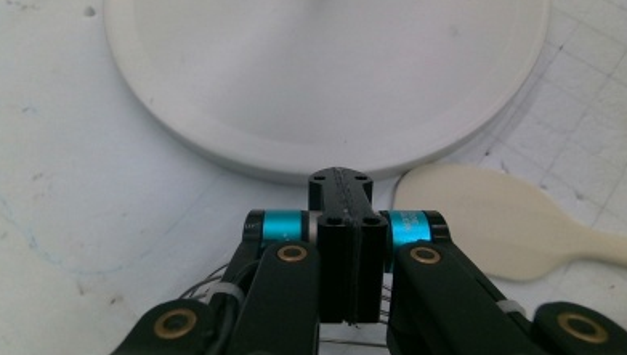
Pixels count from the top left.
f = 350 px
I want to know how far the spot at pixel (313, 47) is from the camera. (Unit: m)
0.151 meters
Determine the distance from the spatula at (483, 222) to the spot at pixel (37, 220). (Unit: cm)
17.8 centimeters
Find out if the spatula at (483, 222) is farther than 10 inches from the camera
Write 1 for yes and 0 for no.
0
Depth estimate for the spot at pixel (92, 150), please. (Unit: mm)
147 millimeters
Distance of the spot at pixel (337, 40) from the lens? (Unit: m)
0.152 meters
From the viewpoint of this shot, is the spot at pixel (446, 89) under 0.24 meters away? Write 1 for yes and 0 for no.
1
